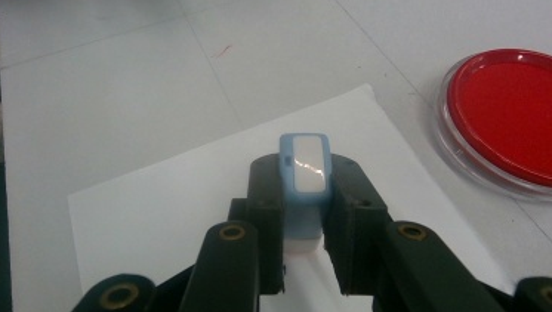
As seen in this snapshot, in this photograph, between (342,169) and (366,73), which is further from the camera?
(366,73)

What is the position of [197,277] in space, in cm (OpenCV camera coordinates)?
(-1.3, 2.0, 5.3)

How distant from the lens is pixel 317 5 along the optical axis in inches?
8.12

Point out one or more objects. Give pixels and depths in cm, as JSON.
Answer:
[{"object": "white paper sheet", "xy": [175, 201], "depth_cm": 13.8}, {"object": "light-blue stamp", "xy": [304, 170], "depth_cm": 7.7}, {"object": "red dish", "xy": [526, 120], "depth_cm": 14.5}]

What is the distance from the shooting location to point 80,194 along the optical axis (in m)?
0.139

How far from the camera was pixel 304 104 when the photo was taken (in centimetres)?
16.6

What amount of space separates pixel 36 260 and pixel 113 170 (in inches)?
1.80

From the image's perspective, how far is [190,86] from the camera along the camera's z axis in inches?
6.74

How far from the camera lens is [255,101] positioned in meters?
0.167

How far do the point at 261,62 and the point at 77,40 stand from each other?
0.110 metres

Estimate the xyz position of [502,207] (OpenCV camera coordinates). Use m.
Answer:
(0.097, 0.022, 0.138)

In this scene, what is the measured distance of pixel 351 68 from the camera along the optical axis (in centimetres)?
17.8

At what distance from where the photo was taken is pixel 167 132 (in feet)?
0.513

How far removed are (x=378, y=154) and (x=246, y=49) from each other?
9.5 cm

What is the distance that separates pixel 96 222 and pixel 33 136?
6.1cm

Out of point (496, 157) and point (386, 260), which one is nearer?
point (386, 260)

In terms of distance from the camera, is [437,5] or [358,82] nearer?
[358,82]

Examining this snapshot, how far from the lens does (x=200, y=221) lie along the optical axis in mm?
134
